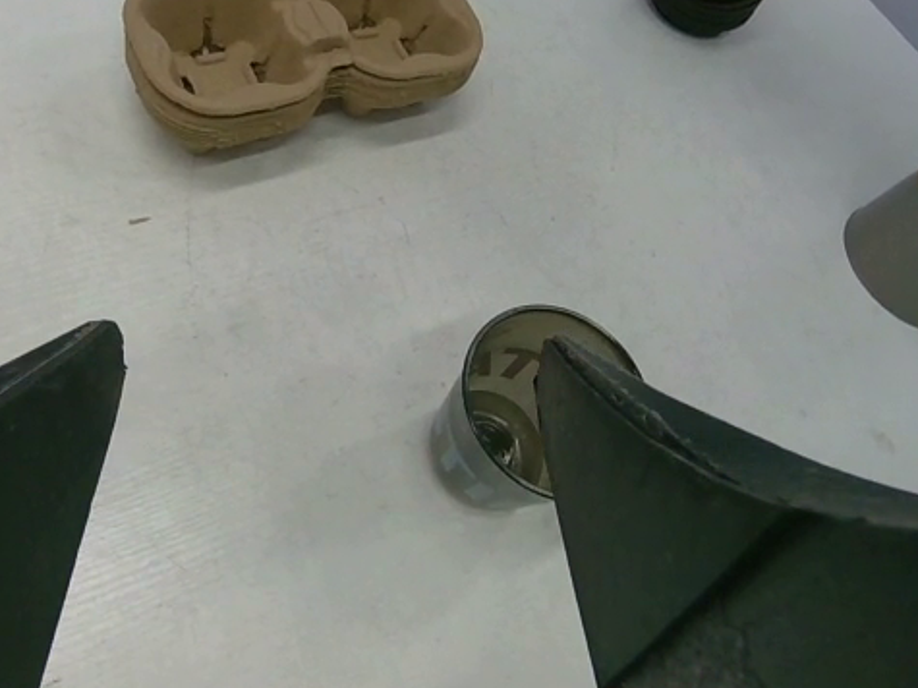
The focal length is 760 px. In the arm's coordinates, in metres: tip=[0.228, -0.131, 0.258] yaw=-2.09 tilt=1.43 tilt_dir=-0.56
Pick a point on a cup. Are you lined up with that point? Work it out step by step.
Cup: pixel (520, 406)
Going straight down, the gripper lands at: (223, 554)
Offset right in the image ≈ 0.146 m
Offset up in the image ≈ 0.077 m
Image right, in the arm's axes = (cos(yaw), sin(yaw)) = (cos(-2.09), sin(-2.09)) = (-0.496, -0.868)
Image up, in the arm's axes = (-sin(yaw), cos(yaw)) = (0.868, -0.496)
Move = offset right × image right + offset up × image up = 0.146 × (-0.496, -0.868) + 0.077 × (0.868, -0.496) = (-0.006, -0.165) m
Goal = tip + move = (0.228, -0.131) + (-0.006, -0.165) = (0.222, -0.296) m
Distance to move = √((-0.006)² + (-0.165)²) = 0.165 m
Lined up (within 0.02 m)? 0.165 ≥ 0.02, so no
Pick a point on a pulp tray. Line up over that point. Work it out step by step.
Pulp tray: pixel (244, 118)
Going straight down, the gripper lands at: (223, 554)
Offset right in the image ≈ -0.014 m, ignoring height (the point only appears right of the landing spot because of the viewpoint)
Offset up in the image ≈ 0.208 m
Image right, in the arm's axes = (cos(yaw), sin(yaw)) = (cos(-2.09), sin(-2.09)) = (-0.496, -0.868)
Image up, in the arm's axes = (-sin(yaw), cos(yaw)) = (0.868, -0.496)
Move = offset right × image right + offset up × image up = -0.014 × (-0.496, -0.868) + 0.208 × (0.868, -0.496) = (0.187, -0.091) m
Goal = tip + move = (0.228, -0.131) + (0.187, -0.091) = (0.415, -0.222) m
Distance to move = √(0.187² + (-0.091)²) = 0.208 m
Lined up before moving (within 0.02 m)? 0.208 ≥ 0.02, so no
